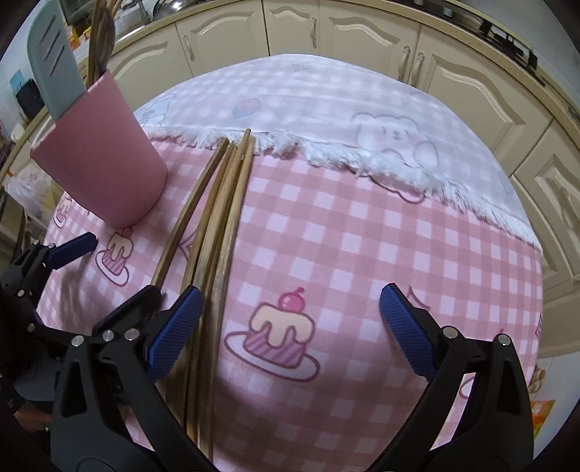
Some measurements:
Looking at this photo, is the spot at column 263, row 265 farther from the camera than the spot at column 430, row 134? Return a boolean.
False
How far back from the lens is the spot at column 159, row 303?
4.8 in.
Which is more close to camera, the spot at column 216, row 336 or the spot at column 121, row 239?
The spot at column 216, row 336.
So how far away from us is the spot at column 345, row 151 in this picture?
6.2 in.
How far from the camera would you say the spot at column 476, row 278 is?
4.5 in.
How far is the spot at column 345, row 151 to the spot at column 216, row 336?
6.0 in.
